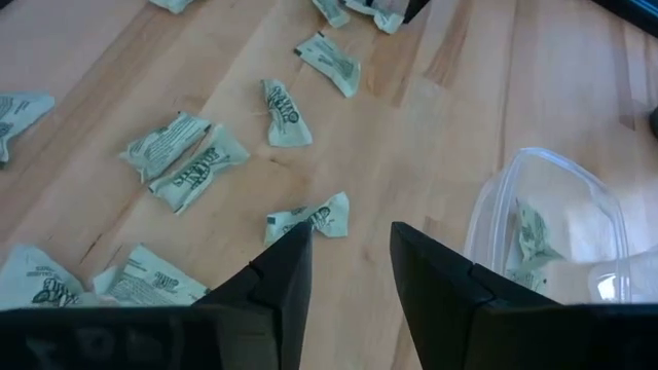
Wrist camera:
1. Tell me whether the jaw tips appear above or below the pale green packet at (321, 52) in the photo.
Below
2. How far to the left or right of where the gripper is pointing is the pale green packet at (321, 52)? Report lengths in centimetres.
Left by 1.6 cm
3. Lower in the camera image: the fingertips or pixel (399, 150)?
The fingertips
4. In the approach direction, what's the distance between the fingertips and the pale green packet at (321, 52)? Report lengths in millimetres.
197 mm
